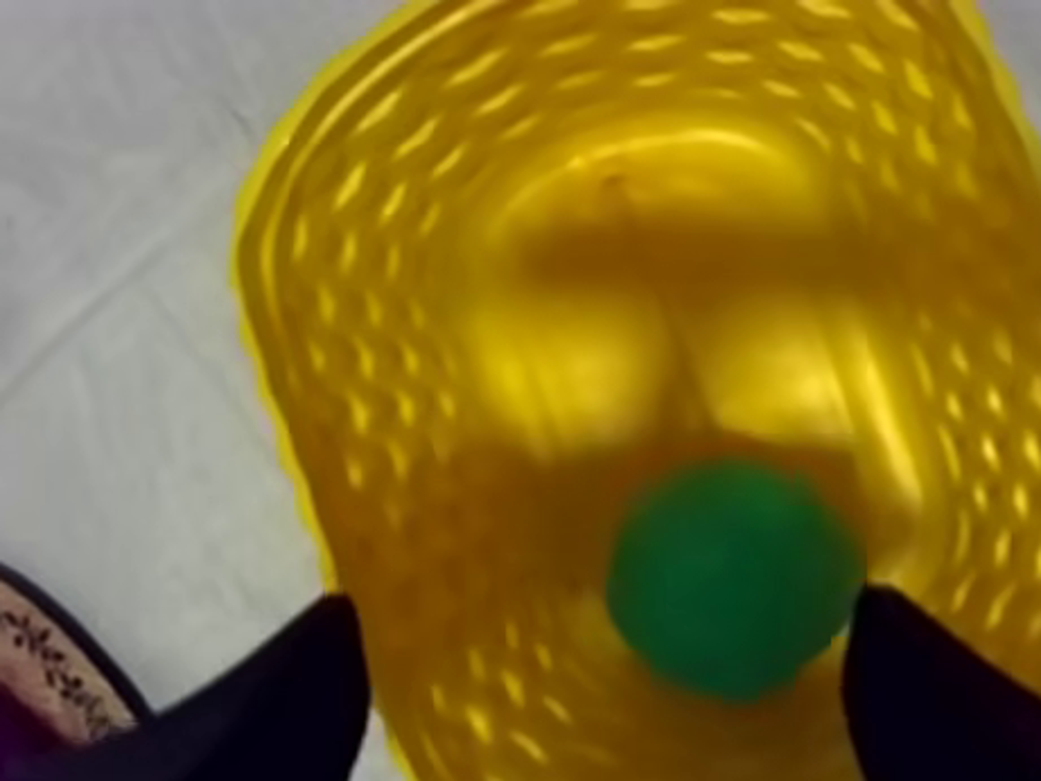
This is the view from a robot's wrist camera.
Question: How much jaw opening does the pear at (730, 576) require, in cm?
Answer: 6.5 centimeters

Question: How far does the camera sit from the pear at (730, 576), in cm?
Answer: 21.8 centimeters

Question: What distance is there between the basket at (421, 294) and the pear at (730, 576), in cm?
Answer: 12.6 centimeters

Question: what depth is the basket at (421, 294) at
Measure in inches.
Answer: 10.3 inches

